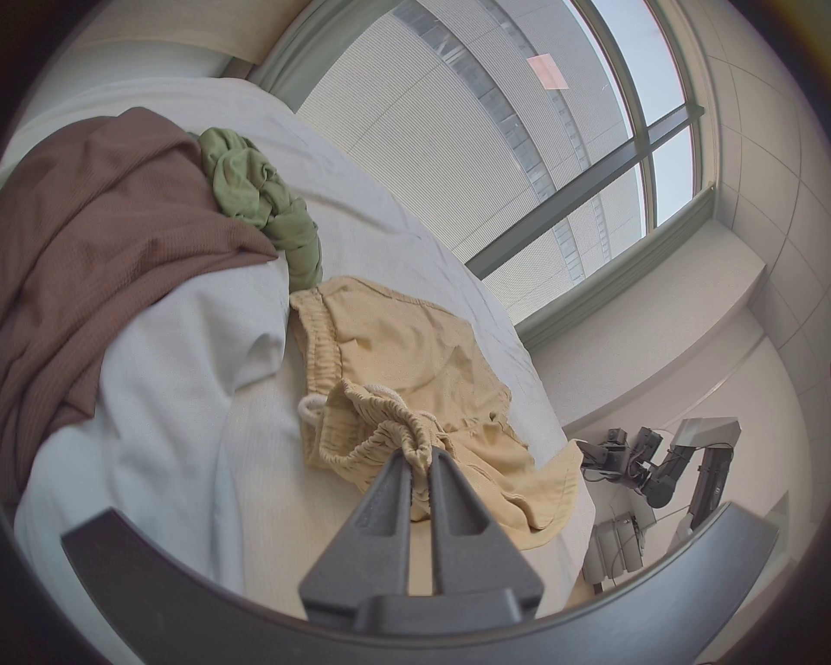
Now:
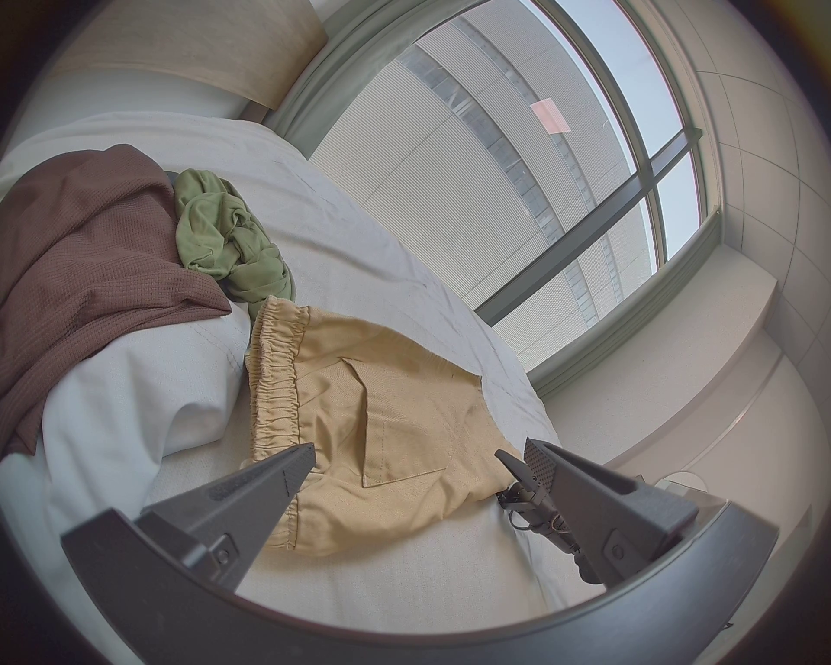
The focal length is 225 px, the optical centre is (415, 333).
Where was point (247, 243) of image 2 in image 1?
[279, 196]
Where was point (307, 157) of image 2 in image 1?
[294, 111]
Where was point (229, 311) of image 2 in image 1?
[275, 256]
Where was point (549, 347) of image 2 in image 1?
[536, 302]
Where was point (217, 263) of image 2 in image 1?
[257, 214]
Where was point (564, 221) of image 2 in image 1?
[556, 178]
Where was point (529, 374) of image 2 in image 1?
[516, 327]
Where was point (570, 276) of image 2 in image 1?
[559, 234]
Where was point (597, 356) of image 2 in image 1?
[582, 313]
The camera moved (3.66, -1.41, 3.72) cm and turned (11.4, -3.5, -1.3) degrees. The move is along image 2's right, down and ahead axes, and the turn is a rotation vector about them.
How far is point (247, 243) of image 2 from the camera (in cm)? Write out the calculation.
Match in image 1: (279, 196)
Lens distortion: too large to triangulate
Depth by eye ≈ 16.6 cm
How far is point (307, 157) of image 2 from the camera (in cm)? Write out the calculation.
Match in image 1: (294, 111)
Lens distortion: too large to triangulate
Depth by eye ≈ 76.7 cm
